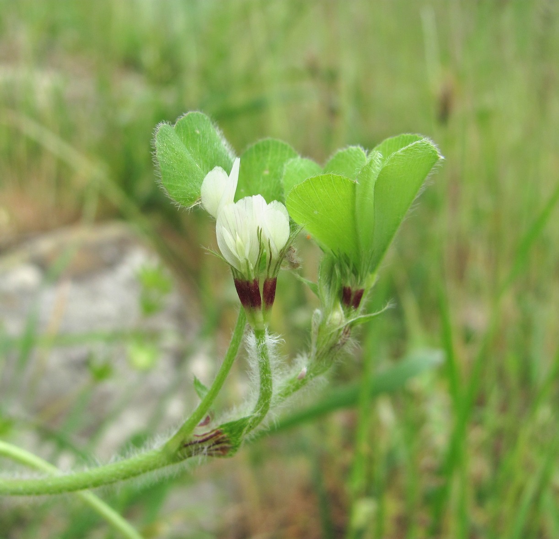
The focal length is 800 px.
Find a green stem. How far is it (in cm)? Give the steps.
Position in the image: (212, 389)
Endpoints: (174, 453), (246, 315)
Size in pixels = sqrt((246 - 174)^2 + (453 - 315)^2) = 156 px
Actual size: about 1.1 cm
Distance from the camera = focal length * actual size / size in pixels = 800 * 1.1 / 156 = 5.6 cm
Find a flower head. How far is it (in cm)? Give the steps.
Position in the image: (248, 239)
Endpoints: (221, 169), (265, 323)
Size in pixels = sqrt((265 - 221)^2 + (323 - 169)^2) = 160 px
Actual size: about 1.1 cm
Distance from the camera = focal length * actual size / size in pixels = 800 * 1.1 / 160 = 5.5 cm
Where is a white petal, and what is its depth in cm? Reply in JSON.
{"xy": [239, 234], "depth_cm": 5.3}
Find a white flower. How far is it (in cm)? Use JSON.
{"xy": [251, 232], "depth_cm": 5.3}
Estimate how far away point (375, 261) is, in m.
0.057
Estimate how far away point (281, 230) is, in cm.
5.4
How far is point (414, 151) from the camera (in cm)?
5.2
